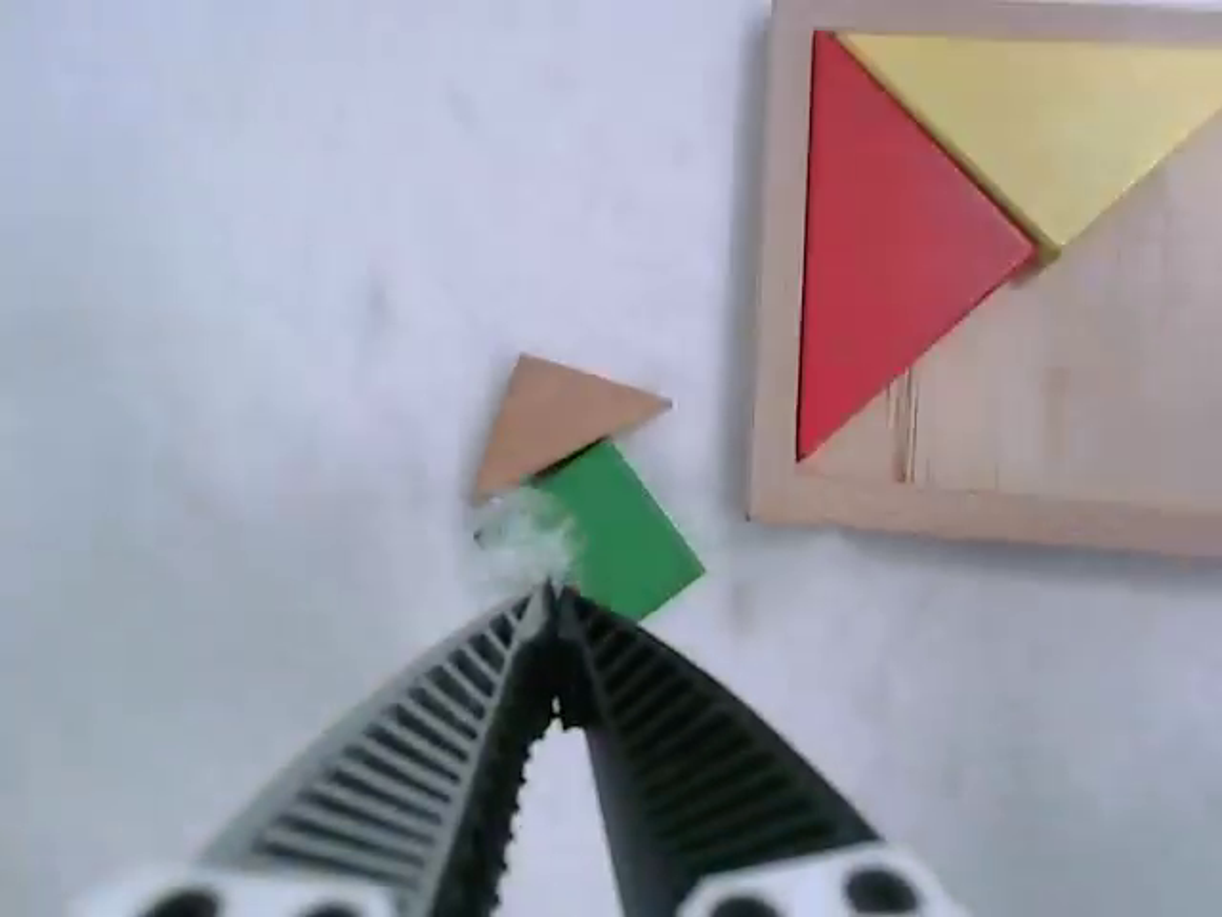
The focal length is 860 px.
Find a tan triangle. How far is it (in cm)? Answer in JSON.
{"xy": [558, 413], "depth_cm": 17.9}
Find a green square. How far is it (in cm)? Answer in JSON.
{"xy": [615, 530], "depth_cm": 17.4}
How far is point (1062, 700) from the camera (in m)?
0.17
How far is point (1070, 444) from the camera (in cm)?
17.9
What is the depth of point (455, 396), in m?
0.19
